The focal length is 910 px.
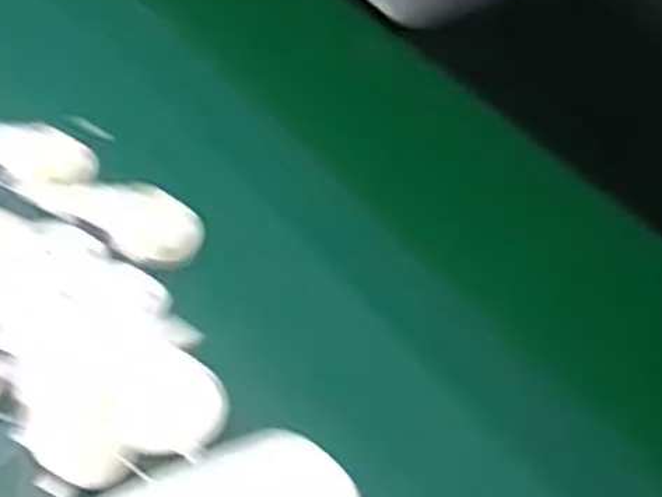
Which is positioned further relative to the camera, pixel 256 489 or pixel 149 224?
pixel 149 224

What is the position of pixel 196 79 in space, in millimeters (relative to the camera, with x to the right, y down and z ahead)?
(-118, -148, 789)

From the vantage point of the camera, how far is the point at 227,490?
41.8 cm

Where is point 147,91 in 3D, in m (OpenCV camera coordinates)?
(-0.161, -0.137, 0.783)

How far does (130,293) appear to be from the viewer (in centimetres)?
47.8

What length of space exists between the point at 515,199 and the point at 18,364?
447 millimetres

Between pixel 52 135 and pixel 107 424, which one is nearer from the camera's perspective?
pixel 107 424

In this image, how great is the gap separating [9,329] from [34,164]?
122 mm

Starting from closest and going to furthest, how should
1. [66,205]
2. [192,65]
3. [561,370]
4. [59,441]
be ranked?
[59,441]
[66,205]
[561,370]
[192,65]

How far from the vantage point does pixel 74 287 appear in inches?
18.61

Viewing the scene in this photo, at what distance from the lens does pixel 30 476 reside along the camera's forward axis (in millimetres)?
416

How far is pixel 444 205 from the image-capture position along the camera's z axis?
77.9 centimetres

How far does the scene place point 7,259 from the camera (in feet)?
1.57

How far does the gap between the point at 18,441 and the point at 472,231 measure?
45.1 centimetres

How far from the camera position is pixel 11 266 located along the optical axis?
1.558ft

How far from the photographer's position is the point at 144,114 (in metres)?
0.78

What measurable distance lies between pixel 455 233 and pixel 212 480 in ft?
1.33

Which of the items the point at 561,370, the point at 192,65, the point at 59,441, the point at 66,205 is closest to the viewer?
the point at 59,441

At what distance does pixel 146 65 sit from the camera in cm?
78.3

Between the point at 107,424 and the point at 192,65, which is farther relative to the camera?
the point at 192,65

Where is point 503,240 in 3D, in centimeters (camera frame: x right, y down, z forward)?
(13.5, -0.6, 75.5)

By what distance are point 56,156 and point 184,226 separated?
92mm

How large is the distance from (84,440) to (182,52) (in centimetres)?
45.6
